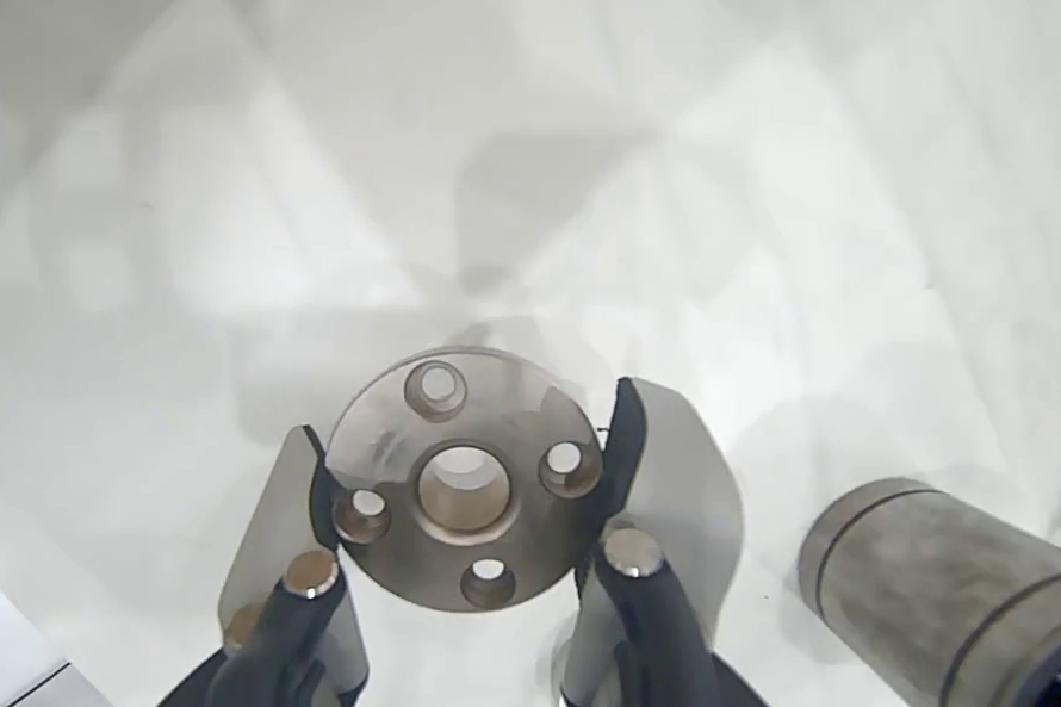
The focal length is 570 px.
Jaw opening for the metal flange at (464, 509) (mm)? Roughly 50 millimetres
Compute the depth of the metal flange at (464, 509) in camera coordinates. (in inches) Roughly 4.4 inches
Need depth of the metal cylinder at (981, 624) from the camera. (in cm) Roughly 11.2 centimetres
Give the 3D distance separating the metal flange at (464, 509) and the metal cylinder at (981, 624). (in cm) Roughly 11.1 centimetres
